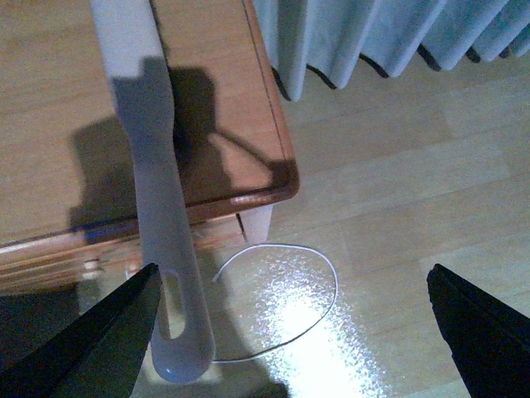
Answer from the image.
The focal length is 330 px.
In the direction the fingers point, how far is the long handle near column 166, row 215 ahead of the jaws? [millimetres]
65 millimetres
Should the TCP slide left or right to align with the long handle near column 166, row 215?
Left
